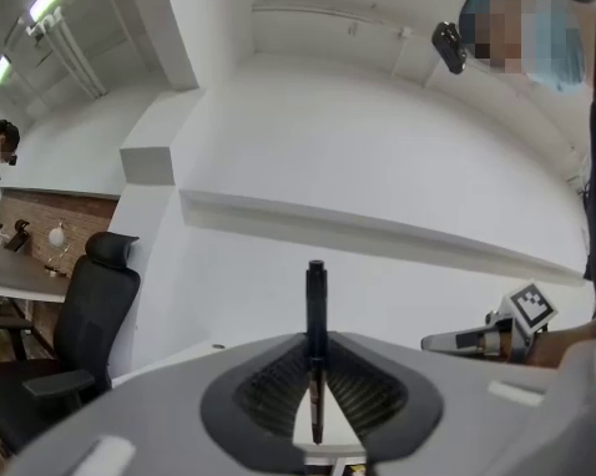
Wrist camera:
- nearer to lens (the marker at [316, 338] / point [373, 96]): The marker at [316, 338].
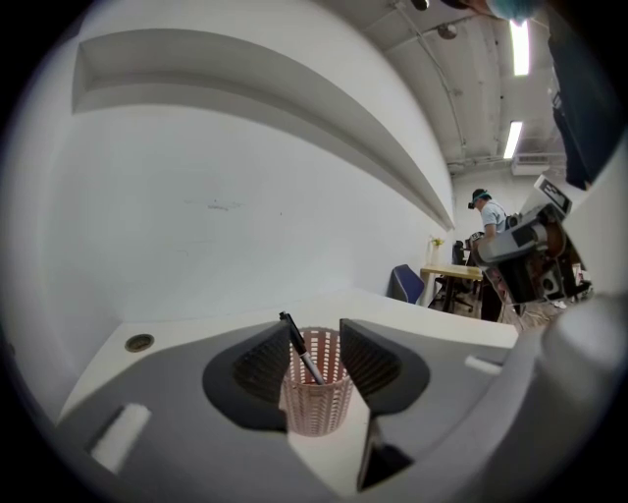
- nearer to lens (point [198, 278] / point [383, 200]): Point [198, 278].
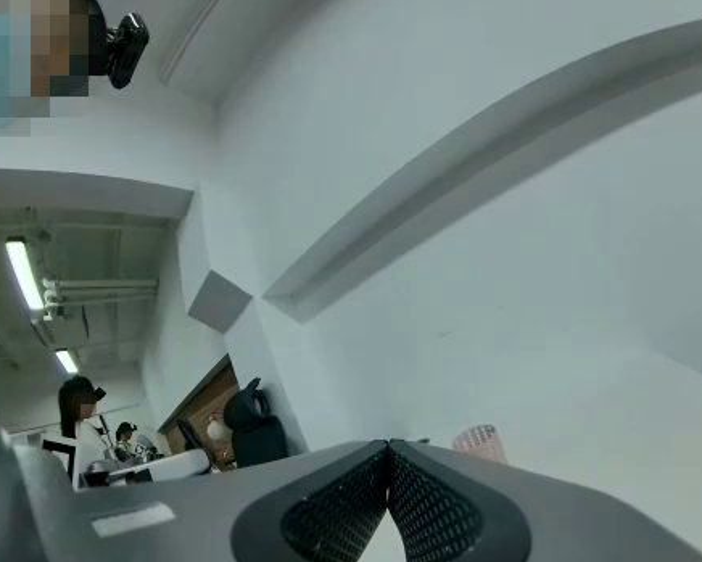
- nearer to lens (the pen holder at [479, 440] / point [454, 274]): The pen holder at [479, 440].
